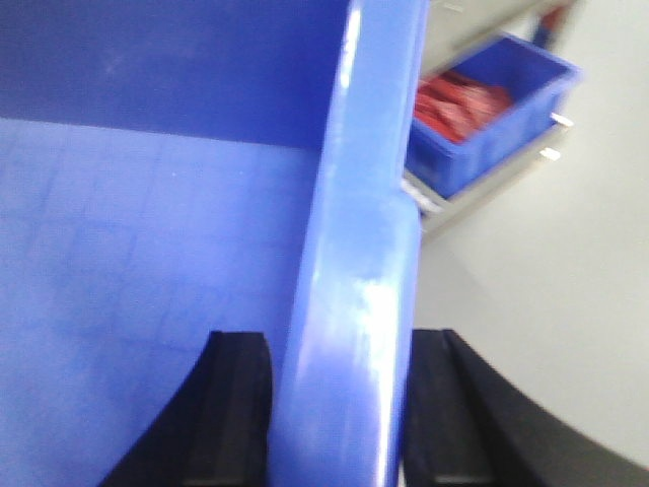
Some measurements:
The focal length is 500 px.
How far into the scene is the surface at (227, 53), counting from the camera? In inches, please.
9.4 in.
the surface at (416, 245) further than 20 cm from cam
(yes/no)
No.
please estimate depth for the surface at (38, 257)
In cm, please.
28.7 cm.
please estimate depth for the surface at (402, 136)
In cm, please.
12.9 cm.
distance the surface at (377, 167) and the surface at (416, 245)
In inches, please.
0.8 in.
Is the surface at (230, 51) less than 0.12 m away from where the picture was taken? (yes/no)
No.
